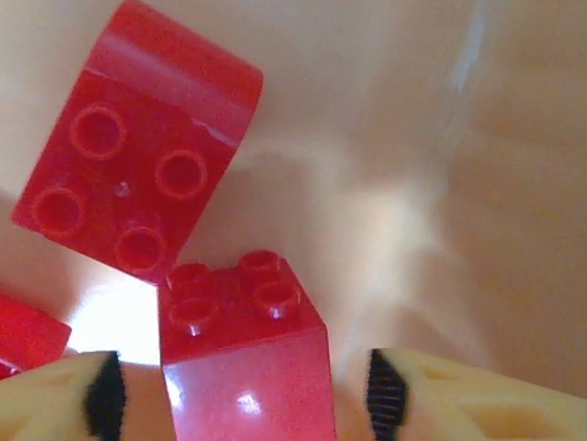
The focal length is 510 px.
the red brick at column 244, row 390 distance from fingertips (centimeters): 0.6
